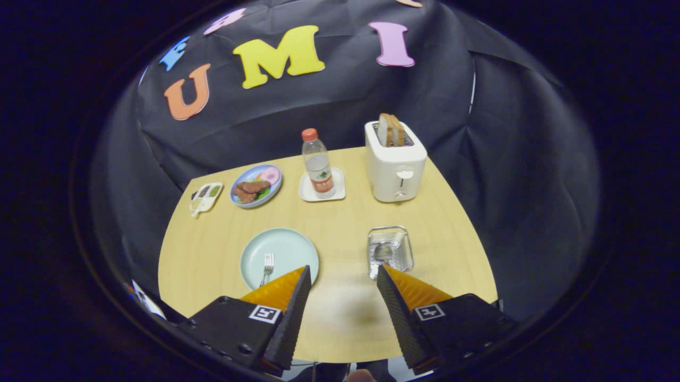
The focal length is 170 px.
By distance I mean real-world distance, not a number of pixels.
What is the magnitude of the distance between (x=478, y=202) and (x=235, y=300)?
94.5 cm

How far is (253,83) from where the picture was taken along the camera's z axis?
1.552 ft

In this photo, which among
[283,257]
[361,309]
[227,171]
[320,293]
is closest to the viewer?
[361,309]

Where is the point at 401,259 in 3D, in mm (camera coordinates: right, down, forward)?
(113, 150, 306)

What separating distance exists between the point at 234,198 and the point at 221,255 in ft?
0.729

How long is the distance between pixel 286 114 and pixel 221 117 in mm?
321

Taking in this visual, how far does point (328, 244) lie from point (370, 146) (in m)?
0.281

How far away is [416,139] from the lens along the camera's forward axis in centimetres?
36.3

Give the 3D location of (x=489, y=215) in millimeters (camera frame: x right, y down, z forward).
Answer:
(686, 114, 589)

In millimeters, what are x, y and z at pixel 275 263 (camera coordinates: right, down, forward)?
(-161, 185, 345)

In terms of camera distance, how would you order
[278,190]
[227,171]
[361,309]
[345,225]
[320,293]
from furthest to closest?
[227,171] > [278,190] > [345,225] > [320,293] > [361,309]

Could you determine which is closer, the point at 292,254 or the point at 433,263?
the point at 433,263

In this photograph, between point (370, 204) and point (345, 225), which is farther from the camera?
point (370, 204)

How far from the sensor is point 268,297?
82mm

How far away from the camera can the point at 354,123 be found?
2.269 ft

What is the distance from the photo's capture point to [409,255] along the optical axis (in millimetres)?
270

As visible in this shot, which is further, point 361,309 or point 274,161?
point 274,161

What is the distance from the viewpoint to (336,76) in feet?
1.691

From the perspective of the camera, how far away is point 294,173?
0.571 meters

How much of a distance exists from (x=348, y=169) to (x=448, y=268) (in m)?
0.445

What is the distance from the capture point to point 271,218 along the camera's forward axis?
0.447m

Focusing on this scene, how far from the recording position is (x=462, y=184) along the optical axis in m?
0.771

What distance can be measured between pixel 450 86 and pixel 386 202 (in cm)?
70.3
